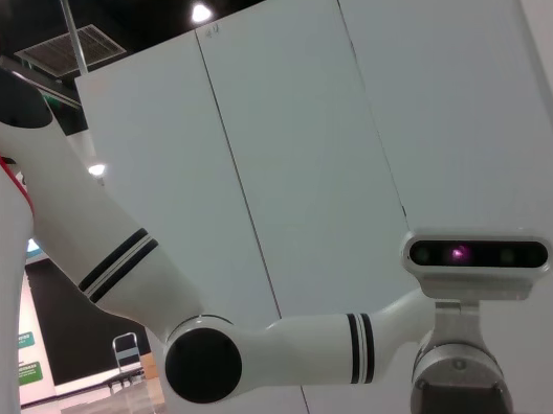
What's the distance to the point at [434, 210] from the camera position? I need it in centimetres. 133.8
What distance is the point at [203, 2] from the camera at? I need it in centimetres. 450.9
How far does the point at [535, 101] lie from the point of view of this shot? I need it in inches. 50.2
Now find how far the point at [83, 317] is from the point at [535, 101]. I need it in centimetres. 455.8
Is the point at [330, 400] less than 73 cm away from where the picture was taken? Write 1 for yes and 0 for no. 0
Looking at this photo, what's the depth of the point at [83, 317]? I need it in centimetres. 518.1
